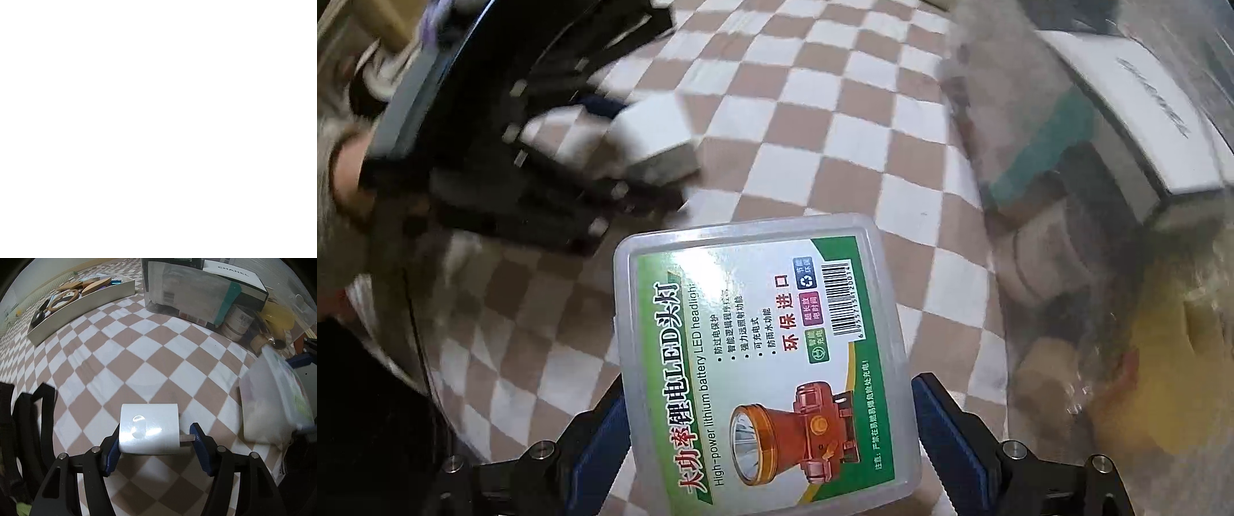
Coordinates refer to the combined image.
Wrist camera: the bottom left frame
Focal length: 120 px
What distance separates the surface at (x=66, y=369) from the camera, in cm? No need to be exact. approx. 15 cm
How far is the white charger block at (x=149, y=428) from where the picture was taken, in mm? approx. 90 mm
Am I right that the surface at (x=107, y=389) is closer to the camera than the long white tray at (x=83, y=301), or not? yes
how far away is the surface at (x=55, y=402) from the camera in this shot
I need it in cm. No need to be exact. approx. 13 cm
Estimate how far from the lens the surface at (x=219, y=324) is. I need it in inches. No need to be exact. approx. 7 in
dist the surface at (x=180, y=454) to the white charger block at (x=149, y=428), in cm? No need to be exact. approx. 5 cm
